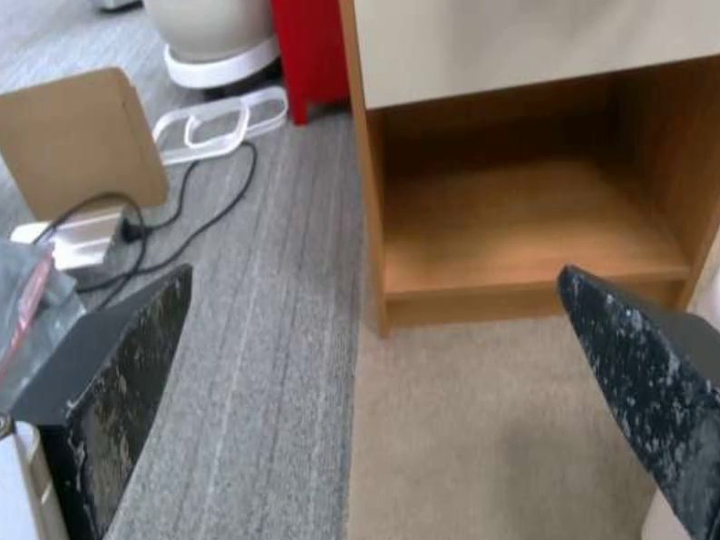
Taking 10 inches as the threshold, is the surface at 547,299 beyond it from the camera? Yes.
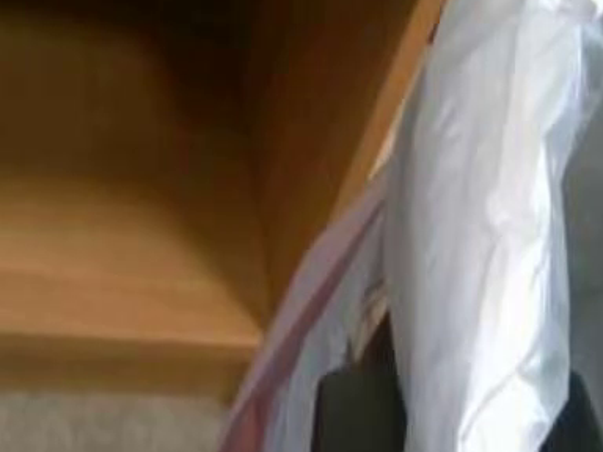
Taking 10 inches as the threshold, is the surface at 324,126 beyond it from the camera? Yes.
